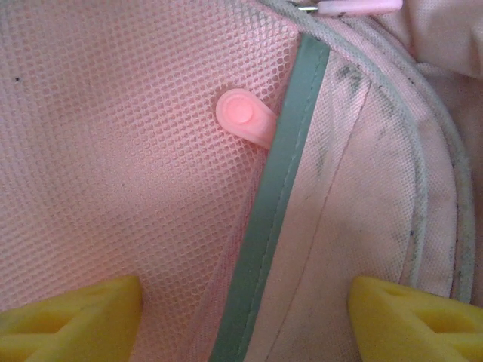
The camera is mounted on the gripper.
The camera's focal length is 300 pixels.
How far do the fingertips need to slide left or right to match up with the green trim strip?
9 millimeters right
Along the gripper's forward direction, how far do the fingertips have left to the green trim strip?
10 millimeters
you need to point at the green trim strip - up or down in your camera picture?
up
